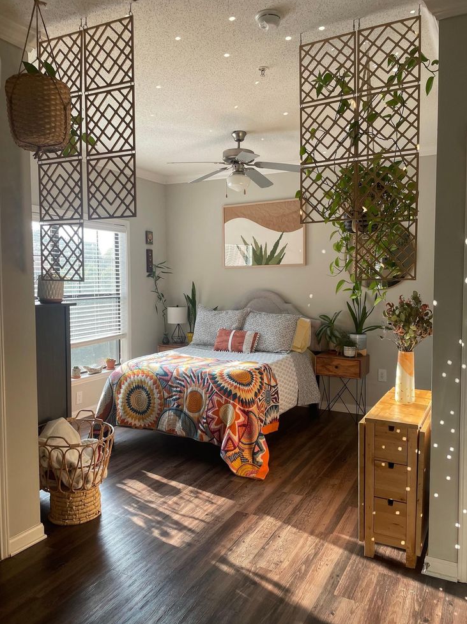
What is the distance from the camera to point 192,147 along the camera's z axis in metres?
4.92

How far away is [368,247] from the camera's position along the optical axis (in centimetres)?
257

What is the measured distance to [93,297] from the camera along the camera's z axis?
5.38 m

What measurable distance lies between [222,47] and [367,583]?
115 inches

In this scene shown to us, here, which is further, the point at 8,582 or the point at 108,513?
the point at 108,513

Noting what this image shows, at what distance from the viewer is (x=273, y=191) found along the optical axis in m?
5.65

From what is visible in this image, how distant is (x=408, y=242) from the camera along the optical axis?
240cm

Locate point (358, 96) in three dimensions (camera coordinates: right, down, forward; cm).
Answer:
(62, -106, 245)

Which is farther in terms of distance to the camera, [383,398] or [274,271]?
[274,271]

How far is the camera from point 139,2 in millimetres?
2373

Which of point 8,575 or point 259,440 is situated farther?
point 259,440

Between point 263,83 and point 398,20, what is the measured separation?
1.04m

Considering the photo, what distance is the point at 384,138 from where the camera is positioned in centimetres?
242

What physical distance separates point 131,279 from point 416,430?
4097 mm

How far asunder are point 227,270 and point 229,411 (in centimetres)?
264

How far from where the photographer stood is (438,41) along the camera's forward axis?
2318 millimetres

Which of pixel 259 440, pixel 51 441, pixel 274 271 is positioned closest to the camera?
pixel 51 441

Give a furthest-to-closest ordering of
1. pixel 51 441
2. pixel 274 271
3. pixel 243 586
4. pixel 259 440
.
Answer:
pixel 274 271
pixel 259 440
pixel 51 441
pixel 243 586

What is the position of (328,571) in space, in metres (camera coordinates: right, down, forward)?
(0.46, 1.27, 2.43)

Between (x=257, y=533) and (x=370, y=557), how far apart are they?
0.63 meters

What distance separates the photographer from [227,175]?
19.3ft

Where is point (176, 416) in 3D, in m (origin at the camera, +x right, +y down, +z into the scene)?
(-0.45, 0.83, 3.93)

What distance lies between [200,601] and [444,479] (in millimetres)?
1256
